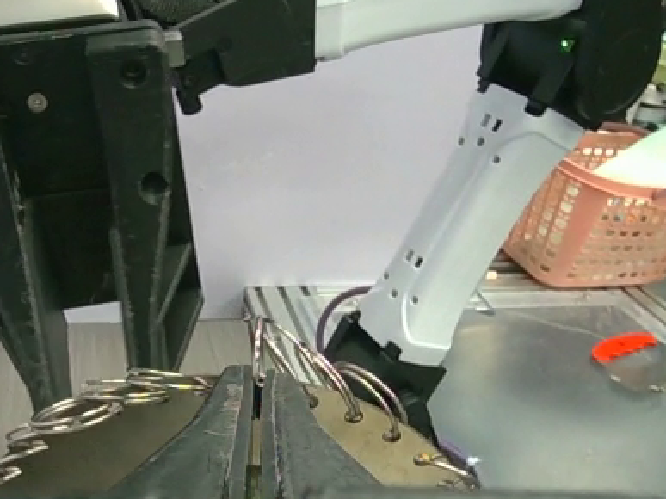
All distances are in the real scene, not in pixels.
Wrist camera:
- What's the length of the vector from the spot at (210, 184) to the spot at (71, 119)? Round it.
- 56 centimetres
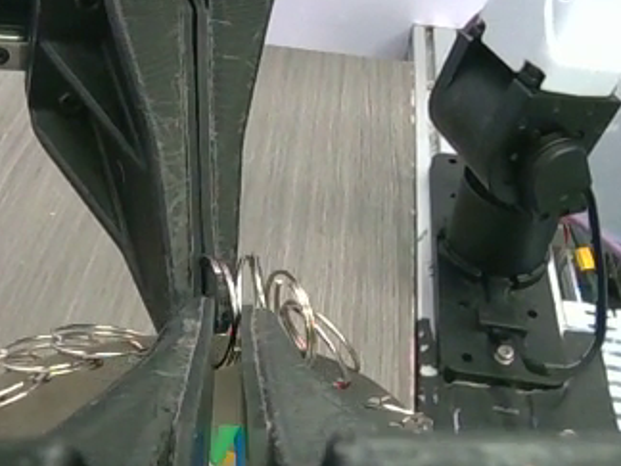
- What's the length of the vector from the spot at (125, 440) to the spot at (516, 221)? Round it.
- 39 centimetres
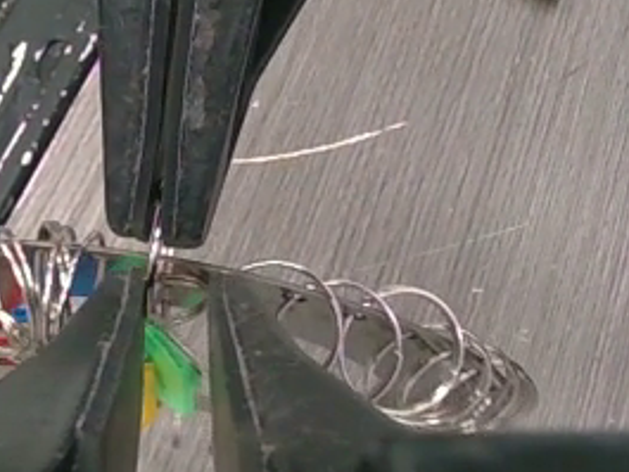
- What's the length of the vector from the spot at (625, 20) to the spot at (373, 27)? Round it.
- 11 centimetres
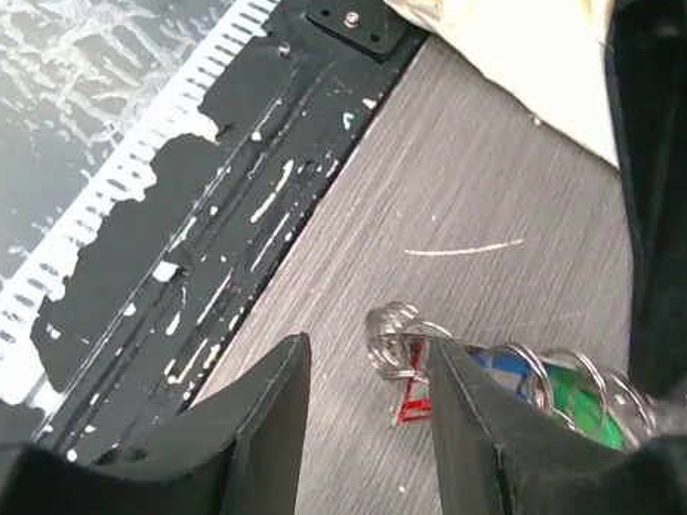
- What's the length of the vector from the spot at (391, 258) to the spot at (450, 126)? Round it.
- 11 centimetres
